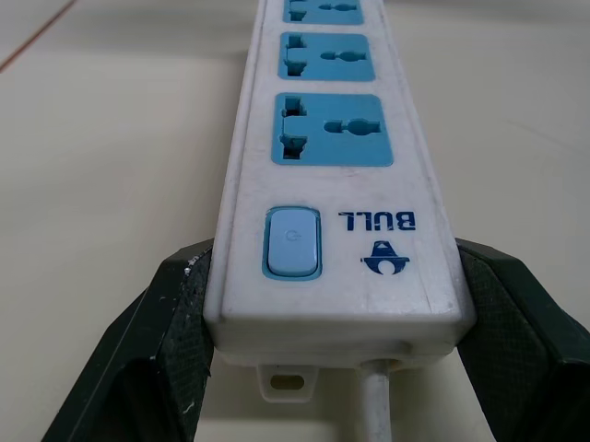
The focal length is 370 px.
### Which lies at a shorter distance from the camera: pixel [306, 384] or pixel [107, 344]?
Pixel [107, 344]

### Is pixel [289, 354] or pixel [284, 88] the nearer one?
Pixel [289, 354]

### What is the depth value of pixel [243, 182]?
9.1 cm

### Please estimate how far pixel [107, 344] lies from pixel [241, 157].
5.6 cm

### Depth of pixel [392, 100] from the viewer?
11.3 cm

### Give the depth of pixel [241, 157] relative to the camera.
9.8 cm

